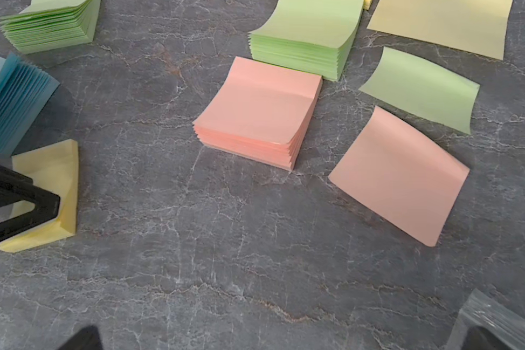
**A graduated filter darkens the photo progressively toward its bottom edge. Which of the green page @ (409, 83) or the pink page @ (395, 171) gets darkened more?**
the pink page

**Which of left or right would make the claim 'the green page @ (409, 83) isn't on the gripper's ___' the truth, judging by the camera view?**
left

